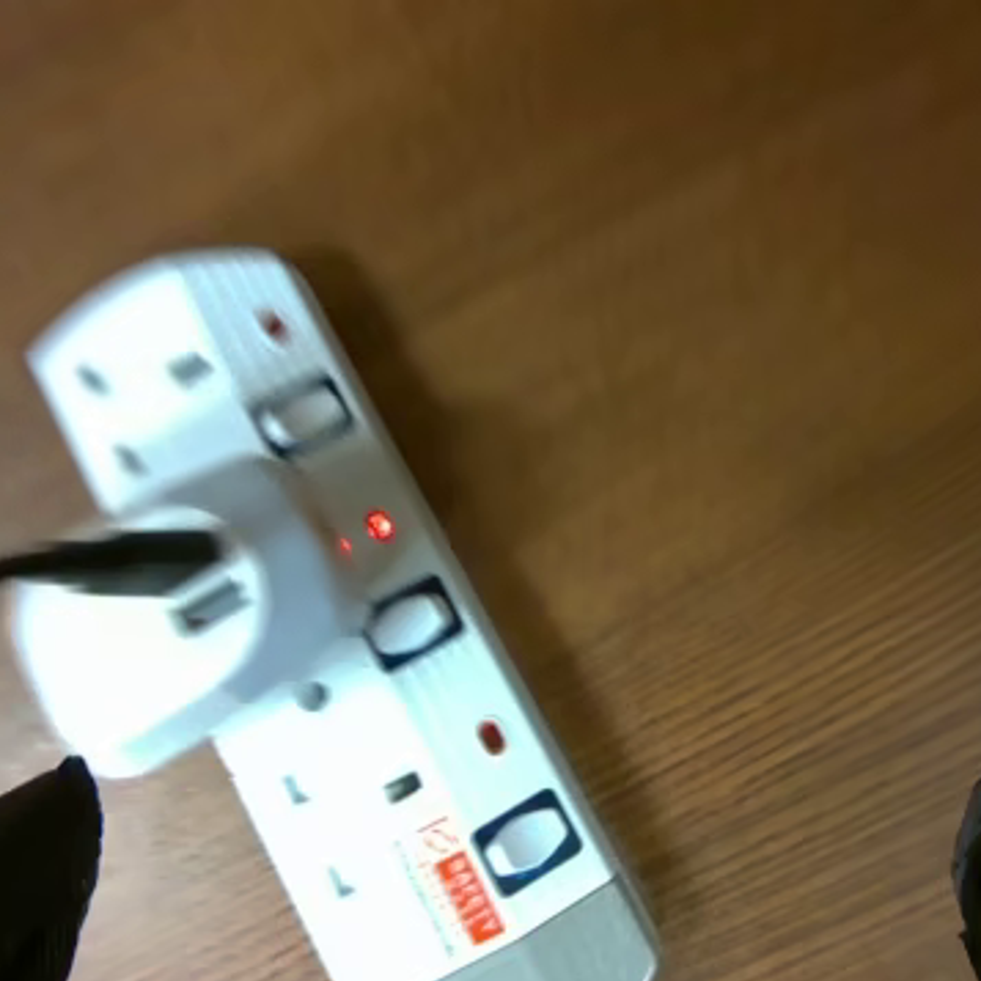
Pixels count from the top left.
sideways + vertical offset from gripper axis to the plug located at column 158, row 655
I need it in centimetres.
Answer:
To line the gripper up with the plug located at column 158, row 655 in its own frame, it should move 7.1 centimetres to the left and 2.7 centimetres down.
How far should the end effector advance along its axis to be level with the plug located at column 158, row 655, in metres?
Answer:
The plug located at column 158, row 655 is 0.069 metres ahead.
